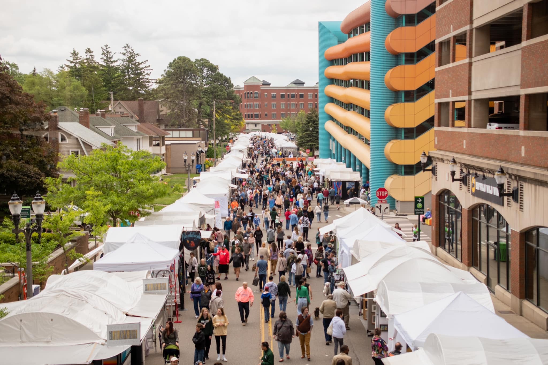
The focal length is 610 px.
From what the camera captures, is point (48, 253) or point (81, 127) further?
point (81, 127)

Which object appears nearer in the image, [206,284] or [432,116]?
[206,284]

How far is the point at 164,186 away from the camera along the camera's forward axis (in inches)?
1125

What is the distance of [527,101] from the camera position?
18.5 m

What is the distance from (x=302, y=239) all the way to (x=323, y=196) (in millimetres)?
16838

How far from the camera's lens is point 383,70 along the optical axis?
140 feet

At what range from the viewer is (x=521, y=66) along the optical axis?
18766 millimetres

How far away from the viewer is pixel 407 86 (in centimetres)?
3994

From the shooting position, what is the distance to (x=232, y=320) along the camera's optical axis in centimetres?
1781

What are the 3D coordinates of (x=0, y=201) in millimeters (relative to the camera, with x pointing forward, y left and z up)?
(43125, 19431, -1340)

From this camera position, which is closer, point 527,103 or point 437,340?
point 437,340

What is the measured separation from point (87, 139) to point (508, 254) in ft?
132

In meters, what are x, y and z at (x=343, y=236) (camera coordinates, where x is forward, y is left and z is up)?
(21.12, -2.42, -1.88)

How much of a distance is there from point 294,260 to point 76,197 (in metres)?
11.1

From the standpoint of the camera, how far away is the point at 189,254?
22.4 m

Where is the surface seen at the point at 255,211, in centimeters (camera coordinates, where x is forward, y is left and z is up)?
(4169, 126, -199)

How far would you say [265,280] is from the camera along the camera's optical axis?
20.8 meters

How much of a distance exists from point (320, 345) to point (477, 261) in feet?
33.0

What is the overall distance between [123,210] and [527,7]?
1809cm

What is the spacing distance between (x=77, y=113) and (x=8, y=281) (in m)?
51.2

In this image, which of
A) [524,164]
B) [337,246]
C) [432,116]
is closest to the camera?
[524,164]

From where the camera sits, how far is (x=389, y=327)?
13.3 meters

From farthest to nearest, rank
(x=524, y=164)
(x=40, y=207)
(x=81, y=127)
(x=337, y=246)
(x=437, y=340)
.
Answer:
(x=81, y=127) → (x=337, y=246) → (x=524, y=164) → (x=40, y=207) → (x=437, y=340)
